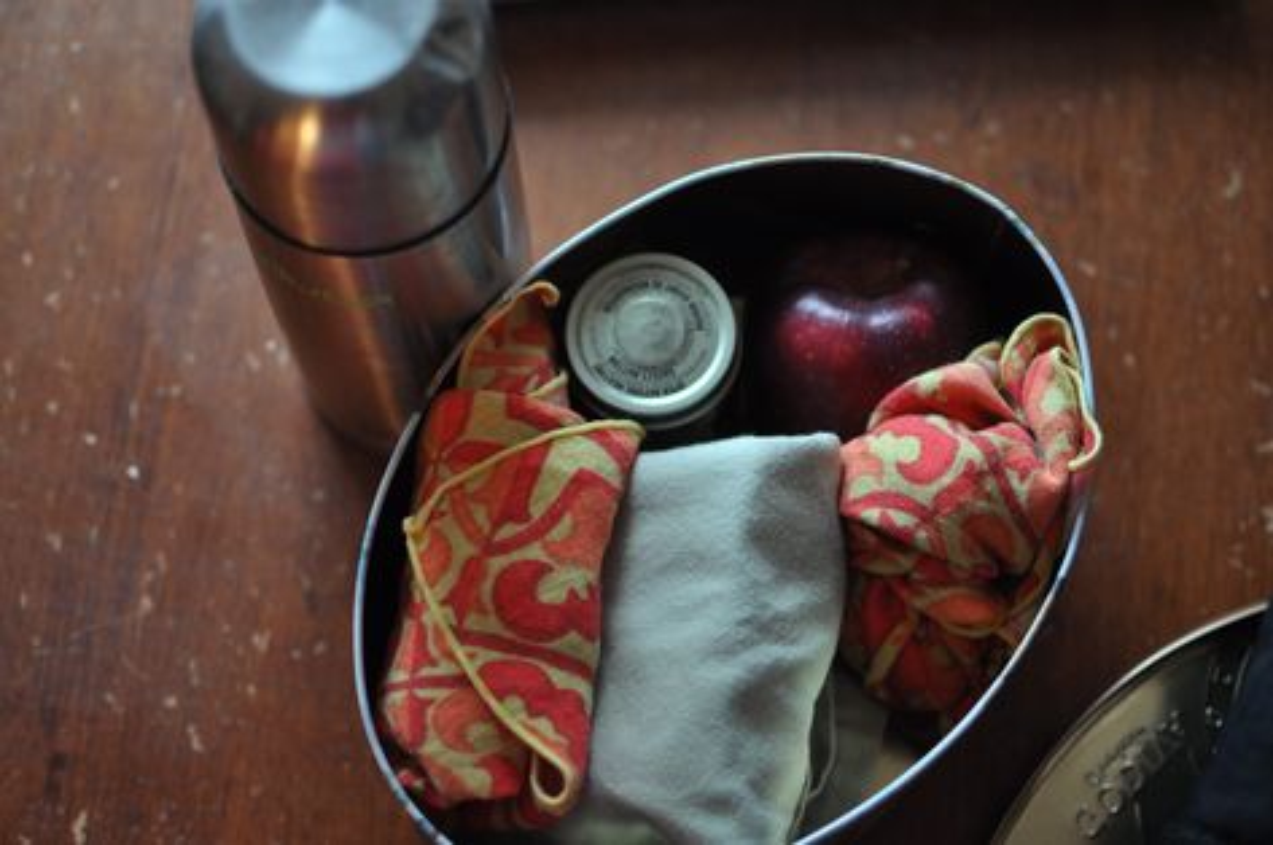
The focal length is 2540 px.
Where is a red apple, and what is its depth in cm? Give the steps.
Location: (854, 329)
Opposite edges: (752, 399), (954, 262)
Size in pixels = sqrt((954 - 752)^2 + (399 - 262)^2) = 244 px
Real size: about 7.3 cm
Depth = focal length * real size / size in pixels = 2540 * 7.3 / 244 = 76.0 cm
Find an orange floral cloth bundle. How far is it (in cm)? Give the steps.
Location: (504, 579)
Opposite edges: (483, 822), (536, 283)
Size in pixels = sqrt((536 - 483)^2 + (822 - 283)^2) = 542 px
Real size: about 15.0 cm
Depth = focal length * real size / size in pixels = 2540 * 15.0 / 542 = 70.3 cm
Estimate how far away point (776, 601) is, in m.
0.704
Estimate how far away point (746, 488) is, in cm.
70.8
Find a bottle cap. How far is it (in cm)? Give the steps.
Location: (652, 337)
Opposite edges: (588, 278), (717, 399)
Size in pixels = sqrt((717 - 588)^2 + (399 - 278)^2) = 177 px
Real size: about 5.2 cm
Depth = focal length * real size / size in pixels = 2540 * 5.2 / 177 = 74.6 cm
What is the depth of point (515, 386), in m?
0.726
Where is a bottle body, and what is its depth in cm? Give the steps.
Location: (388, 308)
Opposite edges: (300, 367), (523, 213)
Size in pixels = sqrt((523 - 300)^2 + (367 - 213)^2) = 271 px
Real size: about 7.8 cm
Depth = focal length * real size / size in pixels = 2540 * 7.8 / 271 = 73.1 cm
